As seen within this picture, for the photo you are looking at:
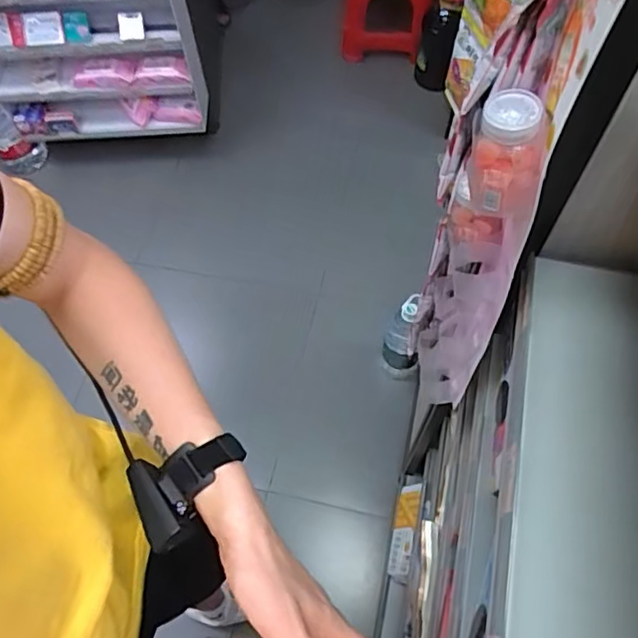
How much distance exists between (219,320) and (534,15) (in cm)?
157.2

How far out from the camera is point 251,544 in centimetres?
40.8

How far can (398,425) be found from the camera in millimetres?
1608

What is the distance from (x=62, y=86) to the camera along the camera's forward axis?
1.663 m

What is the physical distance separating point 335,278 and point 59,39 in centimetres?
99.4

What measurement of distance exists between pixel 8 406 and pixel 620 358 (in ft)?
1.708

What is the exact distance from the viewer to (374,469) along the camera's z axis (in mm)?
1565

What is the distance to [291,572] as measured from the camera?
1.360 feet

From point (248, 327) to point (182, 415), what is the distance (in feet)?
4.711

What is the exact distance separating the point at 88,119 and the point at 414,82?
3.624 feet

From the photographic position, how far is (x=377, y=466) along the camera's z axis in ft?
5.133

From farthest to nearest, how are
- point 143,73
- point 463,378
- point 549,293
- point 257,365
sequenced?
point 257,365
point 143,73
point 463,378
point 549,293

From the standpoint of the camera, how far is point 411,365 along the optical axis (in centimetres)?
154.4

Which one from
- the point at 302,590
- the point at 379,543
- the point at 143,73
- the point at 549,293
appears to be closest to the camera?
the point at 302,590

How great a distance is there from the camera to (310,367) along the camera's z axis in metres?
1.811

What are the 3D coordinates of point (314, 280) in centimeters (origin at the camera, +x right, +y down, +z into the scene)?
(-1.4, -12.2, 185.9)

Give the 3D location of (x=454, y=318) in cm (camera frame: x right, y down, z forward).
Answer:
(15.6, 0.0, 67.3)

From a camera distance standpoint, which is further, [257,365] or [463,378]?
[257,365]

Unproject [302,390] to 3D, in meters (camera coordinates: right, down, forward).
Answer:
(-0.049, 0.222, 1.804)

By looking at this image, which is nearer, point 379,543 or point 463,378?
point 463,378

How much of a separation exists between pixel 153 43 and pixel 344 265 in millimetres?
826

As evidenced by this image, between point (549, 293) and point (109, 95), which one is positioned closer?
point (549, 293)

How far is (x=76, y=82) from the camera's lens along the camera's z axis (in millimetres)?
1659
